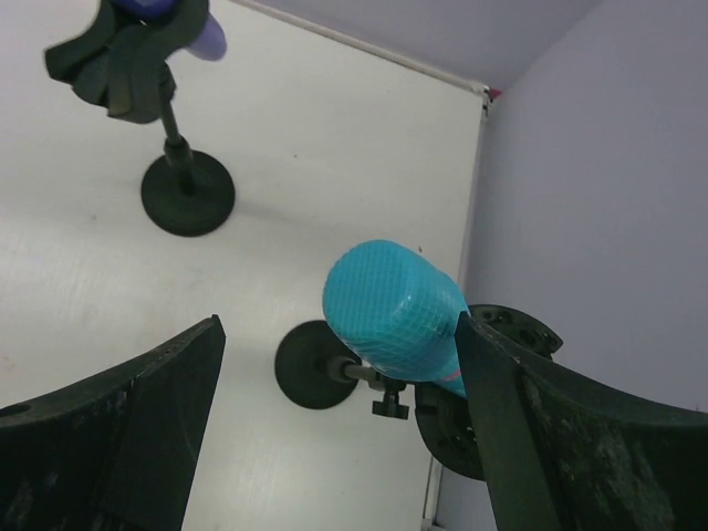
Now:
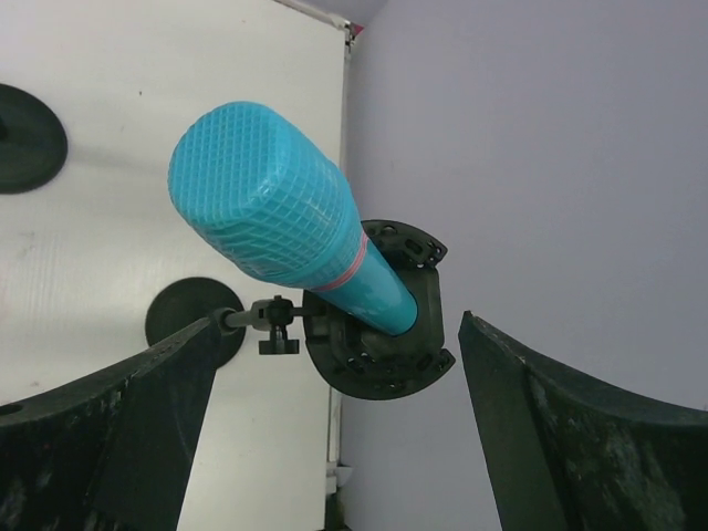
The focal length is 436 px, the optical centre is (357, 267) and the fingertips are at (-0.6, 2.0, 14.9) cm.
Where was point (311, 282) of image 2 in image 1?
[424, 379]
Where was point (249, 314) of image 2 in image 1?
[367, 371]
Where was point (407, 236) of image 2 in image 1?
[522, 326]
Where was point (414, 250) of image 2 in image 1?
[527, 341]
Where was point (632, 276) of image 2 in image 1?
out of view
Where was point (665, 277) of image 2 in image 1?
out of view
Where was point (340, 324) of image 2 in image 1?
[448, 402]
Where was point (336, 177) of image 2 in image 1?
[454, 298]
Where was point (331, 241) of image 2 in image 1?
[443, 354]
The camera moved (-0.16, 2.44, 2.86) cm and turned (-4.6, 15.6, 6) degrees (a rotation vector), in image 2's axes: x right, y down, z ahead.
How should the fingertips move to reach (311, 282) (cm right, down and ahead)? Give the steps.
Match in image 1: (424, 379)
Lens distortion: small
Without the rotation = (424, 379) rotated by (4.6, -15.6, -6) degrees = (314, 340)
Shift in y = 340 - 282 = 58 px
Pixels from centre = 340 - 267 = 73 px
Depth = (focal length · move down - pixels from centre · move ahead) / shift = (436 · 2.44 - 73 · 2.86) / 58 = (1063.84 - 208.78) / 58 = 855.06 / 58 = 14.7 cm
Right of the camera = (x - centre x) · depth / focal length = (311 - 357) · 14.7 / 436 = -1.6 cm
Down from the camera = (y - centre y) · depth / focal length = (282 - 267) · 14.7 / 436 = 0.5 cm
Offset = (right, down, depth) - fingertips = (-1.6, 0.5, 14.7) - (-0.6, 2.0, 14.9) = (-1.0, -1.5, -0.2) cm
Would the fingertips close on that exact spot? maybe
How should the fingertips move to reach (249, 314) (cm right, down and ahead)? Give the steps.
Match in image 1: (367, 371)
Lens distortion: small
Without the rotation = (367, 371) rotated by (4.6, -15.6, -6) degrees = (256, 342)
Shift in y = 342 - 314 = 28 px
Pixels from centre = 342 - 267 = 75 px
Depth = (focal length · move down - pixels from centre · move ahead) / shift = (436 · 2.44 - 75 · 2.86) / 28 = (1063.84 - 214.5) / 28 = 849.34 / 28 = 30.3 cm
Right of the camera = (x - centre x) · depth / focal length = (249 - 357) · 30.3 / 436 = -7.5 cm
Down from the camera = (y - centre y) · depth / focal length = (314 - 267) · 30.3 / 436 = 3.3 cm
Offset = (right, down, depth) - fingertips = (-7.5, 3.3, 30.3) - (-0.6, 2.0, 14.9) = (-6.9, 1.3, 15.4) cm
Would the fingertips close on that exact spot? no
